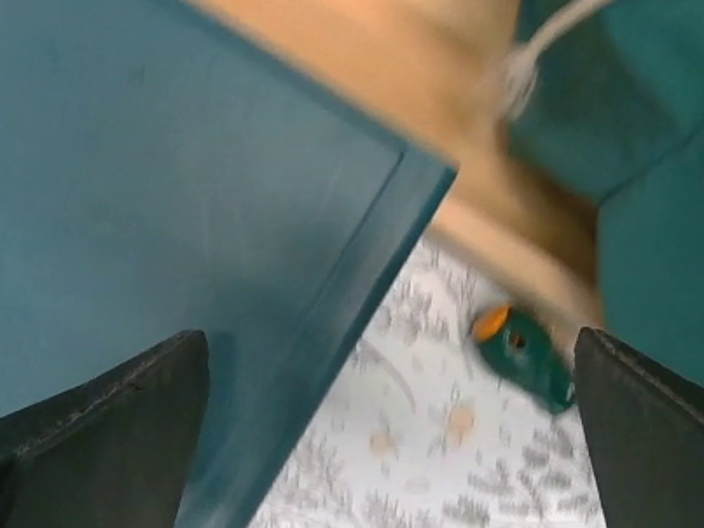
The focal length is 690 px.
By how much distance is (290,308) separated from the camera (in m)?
0.178

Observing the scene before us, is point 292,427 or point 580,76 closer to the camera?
point 292,427

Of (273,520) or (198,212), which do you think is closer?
(198,212)

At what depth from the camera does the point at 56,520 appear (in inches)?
3.39

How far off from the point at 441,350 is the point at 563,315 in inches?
2.55

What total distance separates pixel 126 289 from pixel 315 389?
5.4cm

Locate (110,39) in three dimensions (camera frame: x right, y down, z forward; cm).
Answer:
(-6.1, -5.7, 17.7)

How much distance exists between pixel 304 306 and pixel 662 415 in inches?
3.93

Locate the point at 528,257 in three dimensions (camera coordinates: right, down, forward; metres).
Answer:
(0.077, -0.003, 0.294)

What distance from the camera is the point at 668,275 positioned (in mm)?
231

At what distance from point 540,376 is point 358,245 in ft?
0.575

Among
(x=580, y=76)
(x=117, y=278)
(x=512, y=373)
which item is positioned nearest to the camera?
(x=117, y=278)

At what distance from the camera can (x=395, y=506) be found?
34.0 cm

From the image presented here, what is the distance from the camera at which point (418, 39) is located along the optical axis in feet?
1.115

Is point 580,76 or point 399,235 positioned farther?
point 580,76

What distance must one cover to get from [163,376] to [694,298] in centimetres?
18.1

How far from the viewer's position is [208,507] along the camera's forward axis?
0.576 feet

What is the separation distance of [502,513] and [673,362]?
0.139 m

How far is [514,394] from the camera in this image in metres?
0.346

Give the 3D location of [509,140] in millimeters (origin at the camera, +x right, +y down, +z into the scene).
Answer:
(72, -57, 311)

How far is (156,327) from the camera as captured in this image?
0.579 ft

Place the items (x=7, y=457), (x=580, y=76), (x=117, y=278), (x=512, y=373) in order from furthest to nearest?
(x=512, y=373), (x=580, y=76), (x=117, y=278), (x=7, y=457)

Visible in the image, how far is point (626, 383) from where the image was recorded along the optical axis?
0.114 metres
